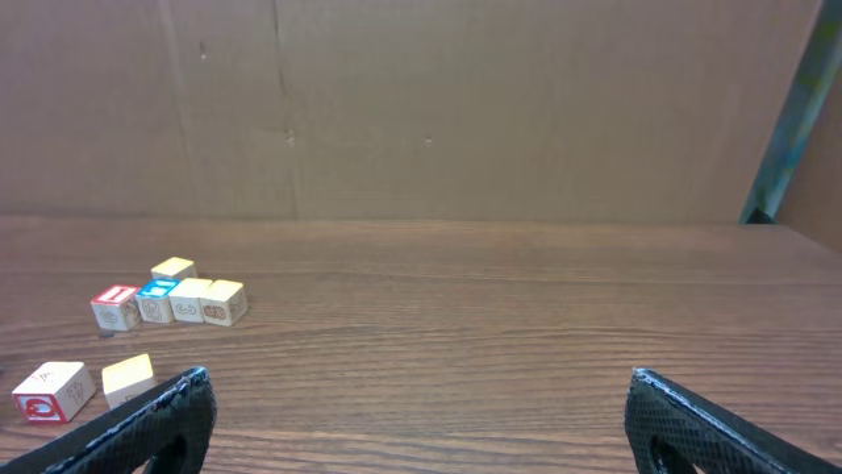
Prompt: The whitish block at (x=50, y=395) is the target. How far do I shift sideways and vertically to align?
A) right: 25.5 centimeters, down: 15.2 centimeters
B) left: 25.5 centimeters, up: 15.2 centimeters
C) left: 25.5 centimeters, down: 15.2 centimeters
D) right: 25.5 centimeters, up: 15.2 centimeters
Response: C

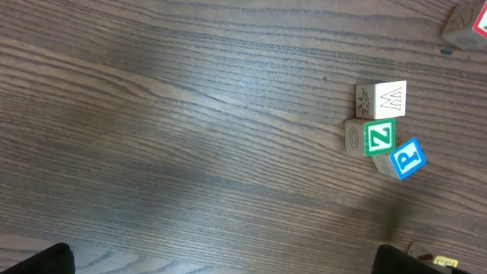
Prompt: The cube at (x=380, y=97) is the target. How far do I shift sideways and vertically to align?
A) right: 13.9 centimeters, up: 1.3 centimeters
B) left: 13.9 centimeters, up: 1.3 centimeters
Response: A

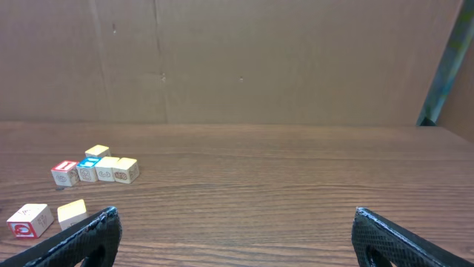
Prompt: The whitish block at (x=30, y=221) is the target. How far do I shift sideways and vertically to align?
A) left: 25.3 centimeters, down: 15.1 centimeters
B) right: 25.3 centimeters, down: 15.1 centimeters
C) right: 25.3 centimeters, up: 15.1 centimeters
D) left: 25.3 centimeters, up: 15.1 centimeters
Response: A

